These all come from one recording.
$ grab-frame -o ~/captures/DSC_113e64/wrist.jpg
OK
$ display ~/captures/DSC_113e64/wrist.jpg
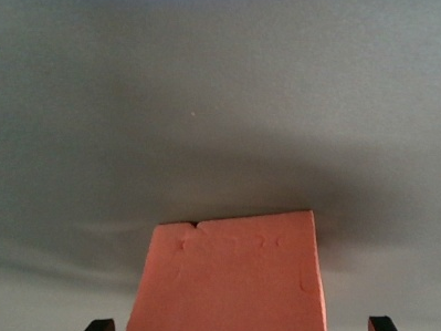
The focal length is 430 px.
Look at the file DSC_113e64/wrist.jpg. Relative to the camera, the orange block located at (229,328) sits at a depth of 12.7 cm.
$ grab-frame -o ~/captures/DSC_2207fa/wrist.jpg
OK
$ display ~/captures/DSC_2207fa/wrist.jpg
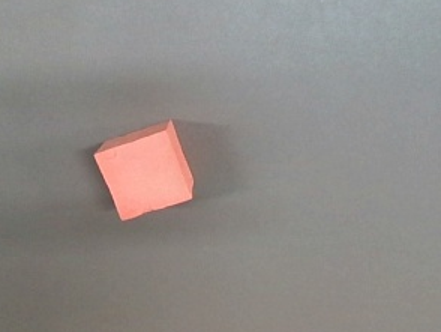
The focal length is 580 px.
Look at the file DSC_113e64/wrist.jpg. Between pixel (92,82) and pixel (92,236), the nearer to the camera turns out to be pixel (92,82).
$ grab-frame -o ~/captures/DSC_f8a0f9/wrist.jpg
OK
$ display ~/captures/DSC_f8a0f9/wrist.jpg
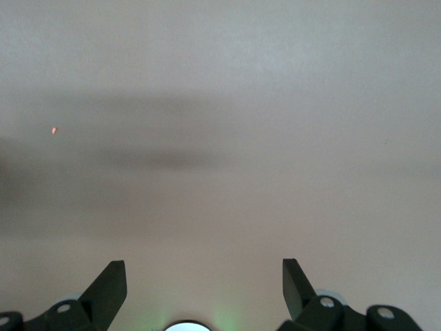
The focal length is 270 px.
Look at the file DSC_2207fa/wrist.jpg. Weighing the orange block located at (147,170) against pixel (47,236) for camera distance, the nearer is the orange block located at (147,170).
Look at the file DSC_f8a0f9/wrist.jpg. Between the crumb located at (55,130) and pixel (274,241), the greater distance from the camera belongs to pixel (274,241).
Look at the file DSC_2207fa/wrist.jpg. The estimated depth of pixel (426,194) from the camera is 53.1 cm.
